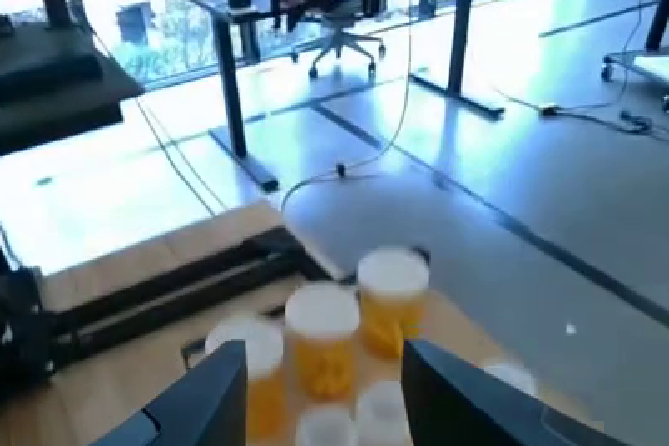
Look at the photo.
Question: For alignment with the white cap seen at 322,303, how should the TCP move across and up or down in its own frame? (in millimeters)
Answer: Right 12 mm, then down 79 mm

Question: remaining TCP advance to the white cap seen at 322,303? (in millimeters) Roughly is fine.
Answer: Roughly 205 mm

